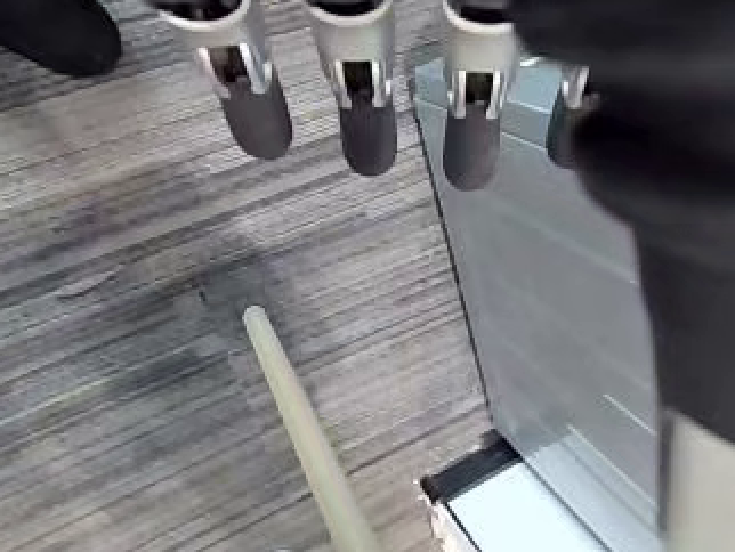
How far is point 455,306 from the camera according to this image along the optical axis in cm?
81.9

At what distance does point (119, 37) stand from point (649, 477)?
0.57 m

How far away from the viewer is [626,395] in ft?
1.74

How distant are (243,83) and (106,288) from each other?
57.0 cm

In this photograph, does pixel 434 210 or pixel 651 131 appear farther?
pixel 434 210

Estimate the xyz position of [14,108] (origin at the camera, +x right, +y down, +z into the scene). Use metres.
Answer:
(-0.280, -0.135, 0.598)

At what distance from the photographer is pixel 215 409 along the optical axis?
75.7cm

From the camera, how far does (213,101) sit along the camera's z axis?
642 millimetres

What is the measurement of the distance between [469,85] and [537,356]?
0.56 metres

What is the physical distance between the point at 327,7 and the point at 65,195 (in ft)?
1.86

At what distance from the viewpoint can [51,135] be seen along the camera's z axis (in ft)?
2.01

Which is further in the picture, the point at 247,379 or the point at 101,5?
the point at 247,379

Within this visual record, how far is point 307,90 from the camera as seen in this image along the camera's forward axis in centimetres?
66.7

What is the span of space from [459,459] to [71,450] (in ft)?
1.51

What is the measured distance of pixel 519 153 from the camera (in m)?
0.53

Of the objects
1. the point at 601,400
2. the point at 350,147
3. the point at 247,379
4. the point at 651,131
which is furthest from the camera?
the point at 247,379

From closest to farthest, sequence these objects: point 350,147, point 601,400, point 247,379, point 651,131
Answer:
point 651,131
point 350,147
point 601,400
point 247,379

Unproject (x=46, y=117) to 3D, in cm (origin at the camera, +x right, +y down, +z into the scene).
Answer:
(-26.0, -13.0, 60.6)

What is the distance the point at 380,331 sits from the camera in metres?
0.79

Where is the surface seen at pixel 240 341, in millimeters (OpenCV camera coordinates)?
(-129, 67, 737)

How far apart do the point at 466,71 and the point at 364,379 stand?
689 mm

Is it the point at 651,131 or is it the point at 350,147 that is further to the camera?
the point at 350,147

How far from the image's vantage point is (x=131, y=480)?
0.75 metres
